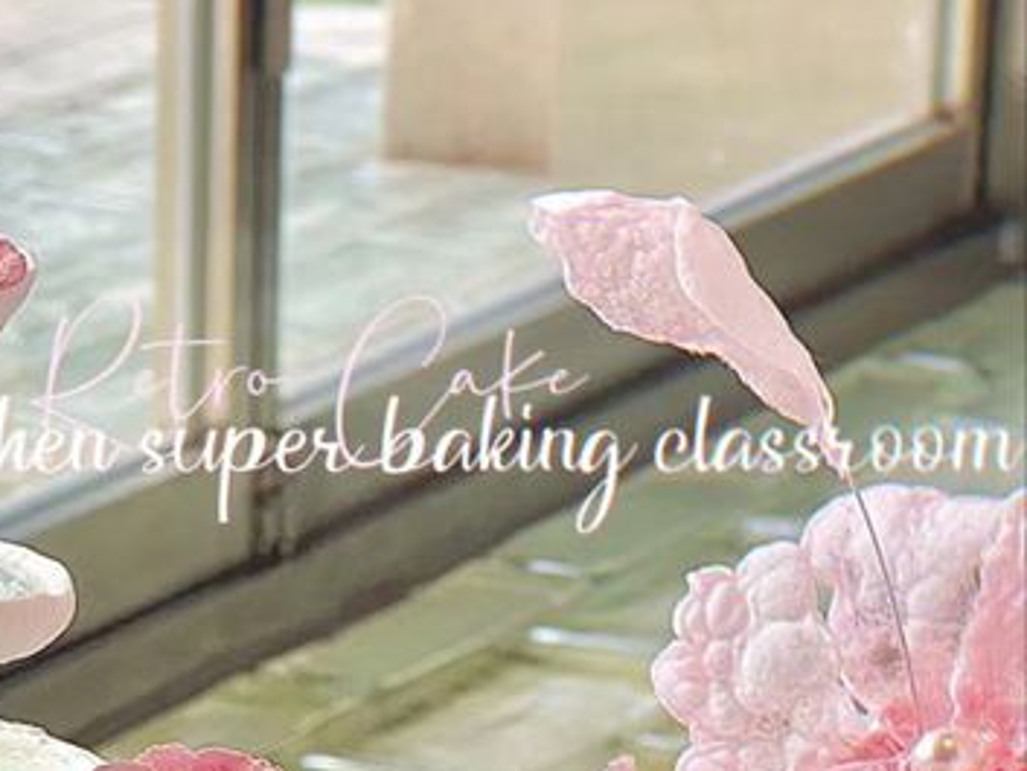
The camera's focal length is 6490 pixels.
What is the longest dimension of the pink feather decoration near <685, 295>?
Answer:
roughly 7.3 centimetres
